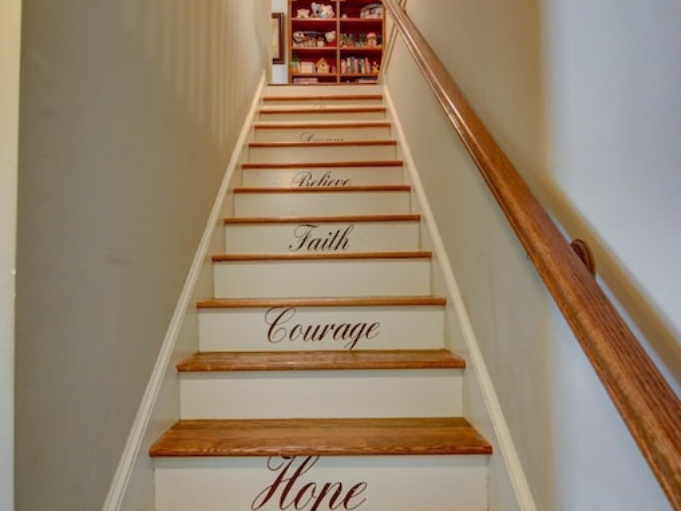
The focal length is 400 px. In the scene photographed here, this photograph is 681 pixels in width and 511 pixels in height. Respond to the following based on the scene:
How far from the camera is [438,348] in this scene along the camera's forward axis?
54.5 inches

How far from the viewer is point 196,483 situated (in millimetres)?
986

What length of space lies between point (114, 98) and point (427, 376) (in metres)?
1.09

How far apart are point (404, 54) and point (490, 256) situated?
5.61 ft

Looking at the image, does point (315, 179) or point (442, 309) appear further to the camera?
point (315, 179)

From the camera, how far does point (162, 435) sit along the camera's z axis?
1.05 metres

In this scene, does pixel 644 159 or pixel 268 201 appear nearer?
pixel 644 159

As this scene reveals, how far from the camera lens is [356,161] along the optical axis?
7.59 ft

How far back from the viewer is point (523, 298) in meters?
0.86

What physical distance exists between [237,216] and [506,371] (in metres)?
1.43

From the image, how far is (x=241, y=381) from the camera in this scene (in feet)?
3.91

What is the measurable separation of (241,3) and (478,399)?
2565 mm

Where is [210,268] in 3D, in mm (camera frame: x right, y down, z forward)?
(-510, 51, 1562)

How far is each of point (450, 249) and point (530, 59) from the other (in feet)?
2.25

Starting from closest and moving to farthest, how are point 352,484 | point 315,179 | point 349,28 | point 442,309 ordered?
point 352,484
point 442,309
point 315,179
point 349,28

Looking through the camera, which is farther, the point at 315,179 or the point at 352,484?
the point at 315,179

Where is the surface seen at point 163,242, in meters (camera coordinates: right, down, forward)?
(-0.52, -0.04, 1.16)

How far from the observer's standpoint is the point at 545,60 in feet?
2.56

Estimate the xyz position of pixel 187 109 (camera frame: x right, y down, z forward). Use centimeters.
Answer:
(-53, -51, 139)

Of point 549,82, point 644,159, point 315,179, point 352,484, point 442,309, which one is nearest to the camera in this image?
point 644,159

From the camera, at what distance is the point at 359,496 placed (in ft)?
3.24

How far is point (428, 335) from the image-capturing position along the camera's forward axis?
1399mm

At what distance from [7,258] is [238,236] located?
3.99 feet
